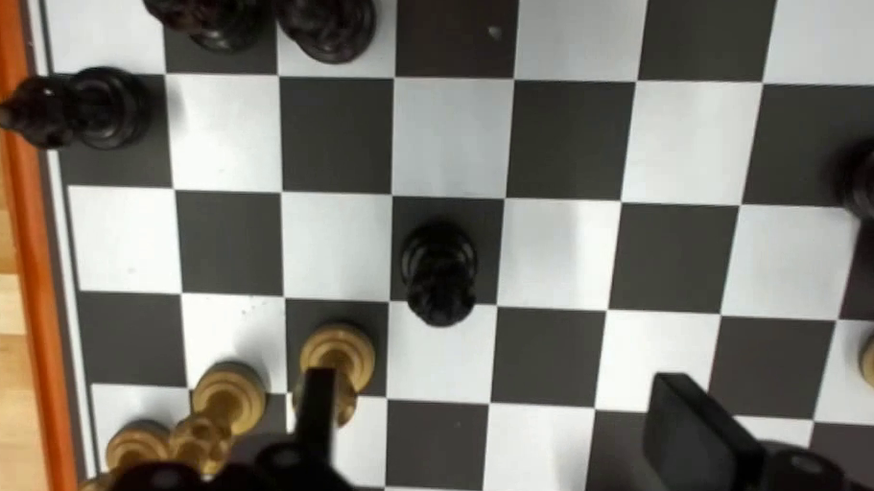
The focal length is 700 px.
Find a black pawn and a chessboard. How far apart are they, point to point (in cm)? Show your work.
Black pawn: pixel (439, 254), depth ≈ 23.3 cm
Chessboard: pixel (614, 123), depth ≈ 23.7 cm
Offset across the image ≈ 7.4 cm
Depth offset = 23.7 − 23.3 = 0.4 cm
Total distance = √(offset across the image² + depth offset²) = √(7.4² + 0.4²) = 7.4 cm
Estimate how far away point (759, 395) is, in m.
0.26
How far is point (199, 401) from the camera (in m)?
0.27
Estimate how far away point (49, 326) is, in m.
0.29
